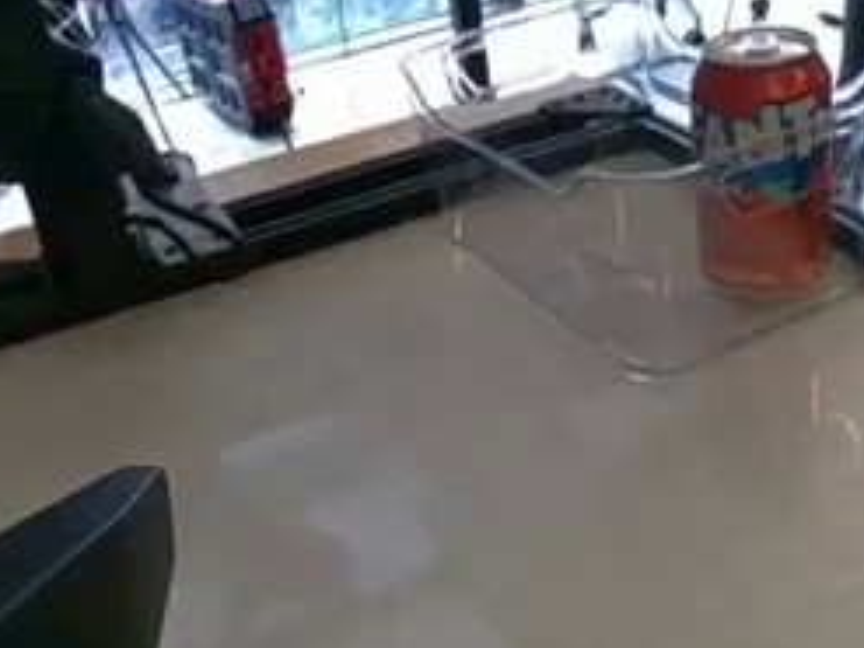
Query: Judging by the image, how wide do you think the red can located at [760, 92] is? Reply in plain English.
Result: Best guess: 6.2 centimetres.
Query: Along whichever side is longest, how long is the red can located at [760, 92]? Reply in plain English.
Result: Maybe 12.5 centimetres.
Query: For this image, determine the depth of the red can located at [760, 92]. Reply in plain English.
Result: Looks like 51.6 centimetres.
